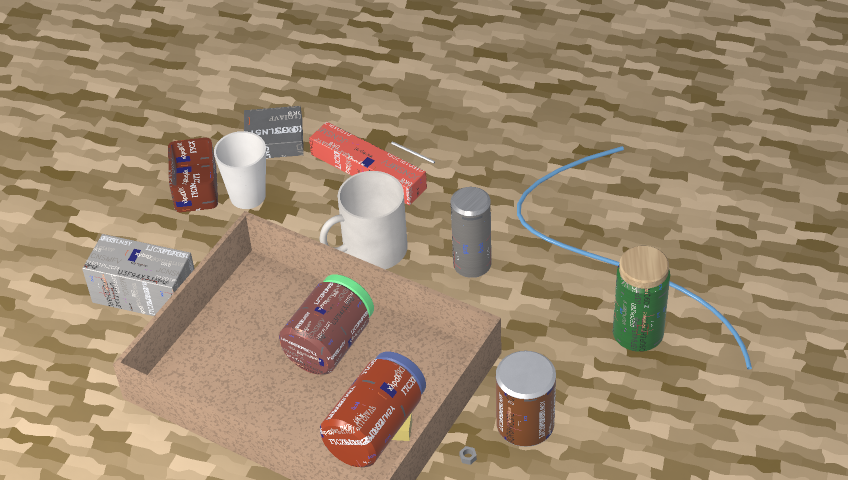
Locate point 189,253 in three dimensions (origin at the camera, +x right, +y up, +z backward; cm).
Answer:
(-31.6, -1.8, -225.1)

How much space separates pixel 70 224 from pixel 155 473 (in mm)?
461

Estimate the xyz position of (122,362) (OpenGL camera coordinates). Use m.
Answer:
(-0.386, -0.157, -2.136)

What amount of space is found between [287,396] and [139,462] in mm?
207

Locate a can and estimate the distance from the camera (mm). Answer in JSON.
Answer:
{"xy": [525, 398], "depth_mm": 2029}

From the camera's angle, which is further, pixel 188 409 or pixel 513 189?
pixel 513 189

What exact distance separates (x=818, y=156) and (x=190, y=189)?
0.91 metres

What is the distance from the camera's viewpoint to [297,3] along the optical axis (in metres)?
2.70

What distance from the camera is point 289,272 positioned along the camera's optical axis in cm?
231.5

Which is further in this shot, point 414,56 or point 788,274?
point 414,56

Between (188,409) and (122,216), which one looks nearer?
(188,409)

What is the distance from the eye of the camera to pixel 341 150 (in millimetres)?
2421

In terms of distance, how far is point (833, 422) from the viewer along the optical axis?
83.30 inches

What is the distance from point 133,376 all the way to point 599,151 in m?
0.77

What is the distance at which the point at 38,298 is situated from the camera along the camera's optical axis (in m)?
2.31

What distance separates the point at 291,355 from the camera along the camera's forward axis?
85.98 inches

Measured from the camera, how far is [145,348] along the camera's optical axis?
7.138ft

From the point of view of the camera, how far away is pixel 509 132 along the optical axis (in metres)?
2.48
